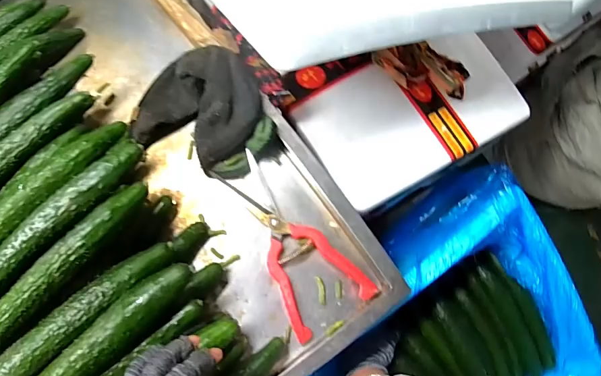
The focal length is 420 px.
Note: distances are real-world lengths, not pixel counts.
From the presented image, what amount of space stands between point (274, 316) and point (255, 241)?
87mm

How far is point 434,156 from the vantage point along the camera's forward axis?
0.574 metres

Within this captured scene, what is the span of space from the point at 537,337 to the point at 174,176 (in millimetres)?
651

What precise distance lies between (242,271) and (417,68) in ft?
1.284

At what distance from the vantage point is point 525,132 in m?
1.324

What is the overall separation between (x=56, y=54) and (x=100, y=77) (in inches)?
3.30

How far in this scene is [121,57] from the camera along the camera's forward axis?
0.508 meters

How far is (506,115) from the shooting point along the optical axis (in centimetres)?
61.6

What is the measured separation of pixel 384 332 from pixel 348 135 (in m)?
0.290

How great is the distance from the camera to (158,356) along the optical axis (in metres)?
0.298

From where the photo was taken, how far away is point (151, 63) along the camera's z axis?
508 mm

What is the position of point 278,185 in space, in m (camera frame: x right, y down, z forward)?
(-0.025, -0.003, 0.480)

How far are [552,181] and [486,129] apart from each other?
2.902 feet

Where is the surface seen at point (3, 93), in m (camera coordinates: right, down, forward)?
(-0.343, -0.132, 0.393)

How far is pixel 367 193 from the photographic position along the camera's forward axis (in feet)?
1.793

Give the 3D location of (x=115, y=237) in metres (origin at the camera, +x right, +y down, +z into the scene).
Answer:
(-0.174, 0.043, 0.361)

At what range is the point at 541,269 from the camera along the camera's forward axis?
577mm

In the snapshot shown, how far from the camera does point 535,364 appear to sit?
62.2 centimetres
